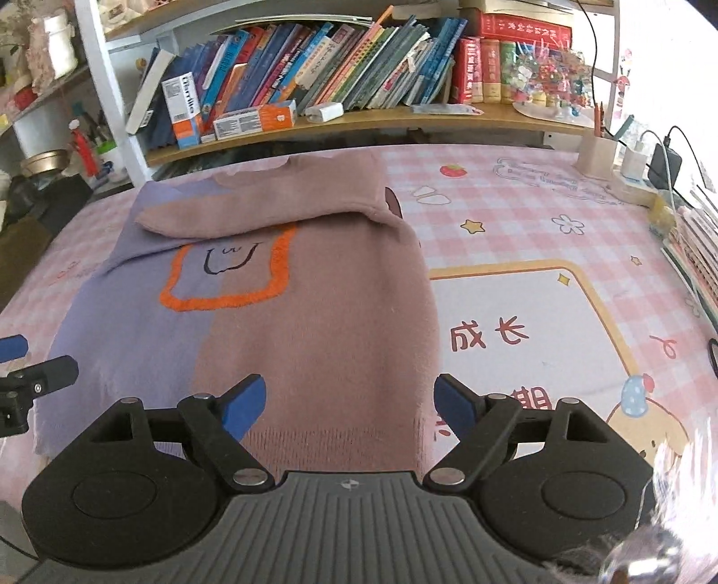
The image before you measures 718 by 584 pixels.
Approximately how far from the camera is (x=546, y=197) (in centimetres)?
36.5

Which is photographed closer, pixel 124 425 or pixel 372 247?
pixel 124 425

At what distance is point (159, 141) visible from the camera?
56.8 centimetres

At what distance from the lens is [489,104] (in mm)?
547

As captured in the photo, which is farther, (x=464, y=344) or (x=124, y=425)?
(x=464, y=344)

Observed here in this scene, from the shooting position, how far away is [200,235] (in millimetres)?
347

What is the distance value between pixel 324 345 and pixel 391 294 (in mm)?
69

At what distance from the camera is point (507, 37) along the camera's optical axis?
0.431m

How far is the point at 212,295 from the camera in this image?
28.8 centimetres

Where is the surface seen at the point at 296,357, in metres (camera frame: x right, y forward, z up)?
(-0.037, 0.233, -0.040)

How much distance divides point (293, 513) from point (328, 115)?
577mm

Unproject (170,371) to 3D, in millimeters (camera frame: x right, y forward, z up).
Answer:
(-139, 232, -55)

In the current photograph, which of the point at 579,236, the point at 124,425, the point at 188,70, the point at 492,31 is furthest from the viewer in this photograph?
the point at 188,70

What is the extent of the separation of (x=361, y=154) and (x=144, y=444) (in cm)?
42.8

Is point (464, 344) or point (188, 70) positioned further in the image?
point (188, 70)

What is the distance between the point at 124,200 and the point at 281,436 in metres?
0.577

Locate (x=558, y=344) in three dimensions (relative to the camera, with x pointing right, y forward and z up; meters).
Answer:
(0.163, 0.221, -0.034)

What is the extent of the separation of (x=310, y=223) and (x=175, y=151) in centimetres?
41.4

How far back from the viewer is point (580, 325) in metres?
0.229

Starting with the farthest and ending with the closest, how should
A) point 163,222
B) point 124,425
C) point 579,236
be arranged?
point 163,222 → point 579,236 → point 124,425

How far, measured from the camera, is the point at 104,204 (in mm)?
534

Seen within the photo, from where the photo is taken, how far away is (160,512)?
0.042 meters

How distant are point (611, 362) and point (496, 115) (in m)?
0.484
